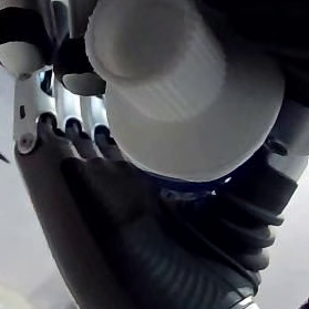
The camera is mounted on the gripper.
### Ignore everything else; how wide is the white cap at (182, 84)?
5.5 centimetres

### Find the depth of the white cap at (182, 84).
7.8 centimetres

